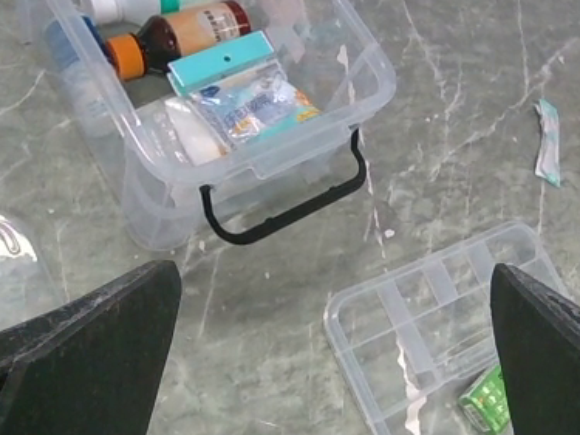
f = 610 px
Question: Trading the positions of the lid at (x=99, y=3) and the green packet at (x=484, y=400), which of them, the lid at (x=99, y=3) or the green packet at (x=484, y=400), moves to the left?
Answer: the green packet

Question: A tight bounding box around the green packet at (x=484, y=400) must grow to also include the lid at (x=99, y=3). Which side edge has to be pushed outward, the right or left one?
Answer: left

